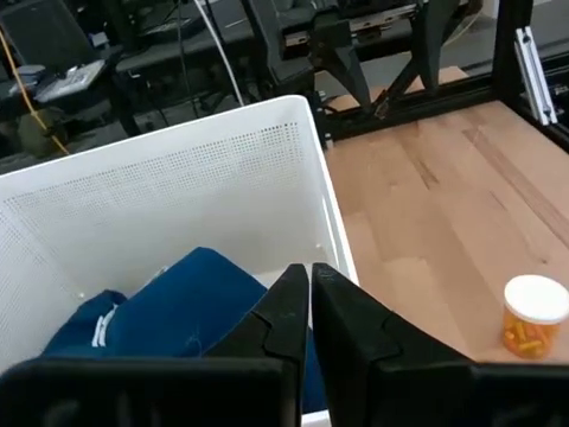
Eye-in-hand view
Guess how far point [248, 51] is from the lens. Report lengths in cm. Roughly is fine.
Depth: 90 cm.
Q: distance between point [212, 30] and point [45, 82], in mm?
It's about 1118 mm.
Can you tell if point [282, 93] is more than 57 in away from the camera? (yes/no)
No
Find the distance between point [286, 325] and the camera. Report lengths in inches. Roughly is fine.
The camera is 3 in from point [286, 325].
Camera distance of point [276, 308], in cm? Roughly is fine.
Close to 8 cm.
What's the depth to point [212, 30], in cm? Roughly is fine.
Point [212, 30] sits about 89 cm away.
